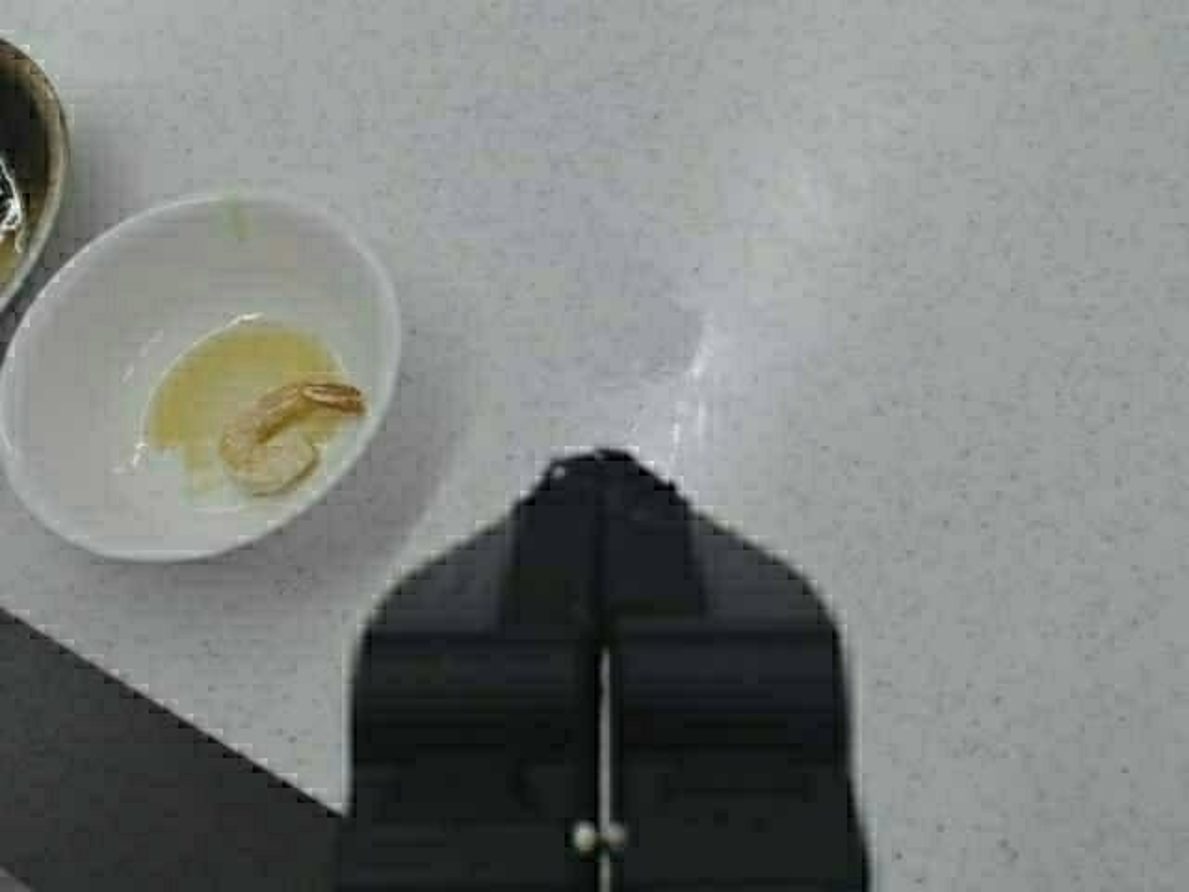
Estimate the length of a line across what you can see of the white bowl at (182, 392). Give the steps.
Physical size ≈ 14.0 cm
Edge pixels: (49, 526), (346, 229)
Size in the image = √((346 − 49)² + (526 − 229)²) = 420 px
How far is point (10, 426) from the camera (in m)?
0.405
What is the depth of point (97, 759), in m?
1.164
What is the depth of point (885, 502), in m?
0.413
